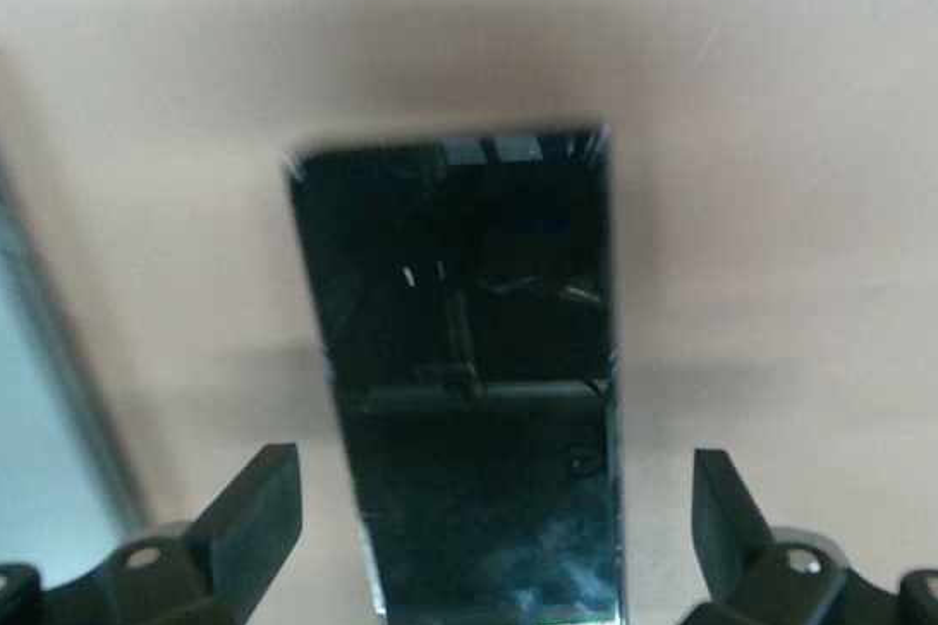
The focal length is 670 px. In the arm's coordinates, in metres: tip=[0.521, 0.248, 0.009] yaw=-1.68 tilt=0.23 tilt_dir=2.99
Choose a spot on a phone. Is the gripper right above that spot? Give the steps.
Phone: pixel (459, 376)
Spot straight below the gripper: (503, 464)
Gap right in the image ≈ -0.008 m
Gap up in the image ≈ 0.028 m
Image right, in the arm's axes = (cos(yaw), sin(yaw)) = (cos(-1.68), sin(-1.68)) = (-0.109, -0.994)
Image up, in the arm's axes = (-sin(yaw), cos(yaw)) = (0.994, -0.109)
Move = gap right * image right + gap up * image up = -0.008 * (-0.109, -0.994) + 0.028 * (0.994, -0.109) = (0.029, 0.005) m
Goal = tip + move = (0.521, 0.248) + (0.029, 0.005) = (0.550, 0.253) m
Length of the move = sqrt(0.029^2 + 0.005^2) = 0.029 m
Lined up (within 0.02 m)? 0.029 >= 0.02, so no
